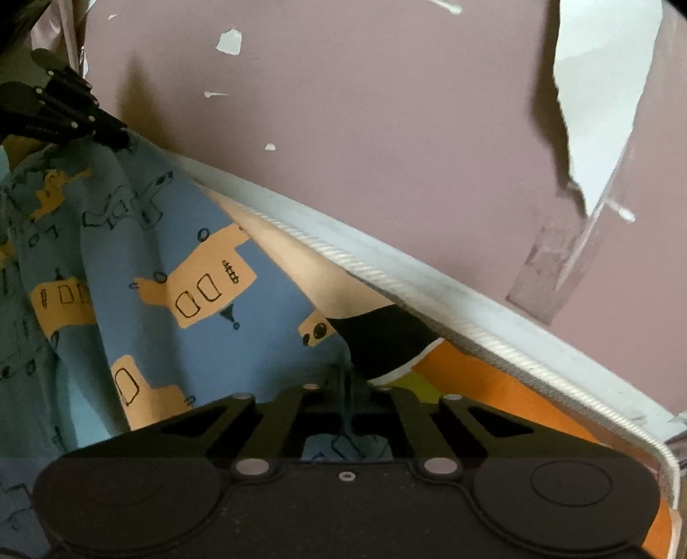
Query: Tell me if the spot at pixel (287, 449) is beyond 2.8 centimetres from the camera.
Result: Yes.
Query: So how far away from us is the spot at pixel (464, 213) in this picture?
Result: About 18.7 centimetres.
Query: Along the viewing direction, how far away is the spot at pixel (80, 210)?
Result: About 14.9 centimetres.
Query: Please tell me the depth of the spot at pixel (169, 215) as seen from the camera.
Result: About 16.1 centimetres.
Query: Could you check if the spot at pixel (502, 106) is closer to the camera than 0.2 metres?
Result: Yes.
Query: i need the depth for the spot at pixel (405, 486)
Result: About 4.9 centimetres.
